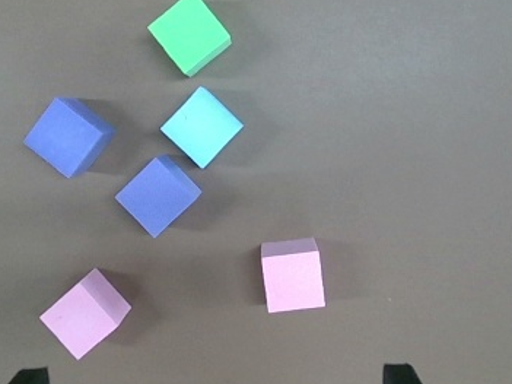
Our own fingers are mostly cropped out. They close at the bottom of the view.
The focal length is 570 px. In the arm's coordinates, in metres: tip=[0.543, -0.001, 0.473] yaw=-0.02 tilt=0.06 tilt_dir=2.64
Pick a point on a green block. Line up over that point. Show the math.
Green block: pixel (187, 29)
Spot straight below the gripper: (262, 185)
Gap right in the image ≈ -0.071 m
Gap up in the image ≈ 0.164 m
Image right, in the arm's axes = (cos(yaw), sin(yaw)) = (cos(-0.02), sin(-0.02)) = (1.000, -0.020)
Image up, in the arm's axes = (-sin(yaw), cos(yaw)) = (0.020, 1.000)
Move = gap right × image right + gap up × image up = -0.071 × (1.000, -0.020) + 0.164 × (0.020, 1.000) = (-0.068, 0.165) m
Target = tip + move = (0.543, -0.001) + (-0.068, 0.165) = (0.475, 0.164) m
Length of the move = √((-0.068)² + 0.165²) = 0.178 m
Lined up before the move (within 0.02 m)? 0.178 ≥ 0.02, so no
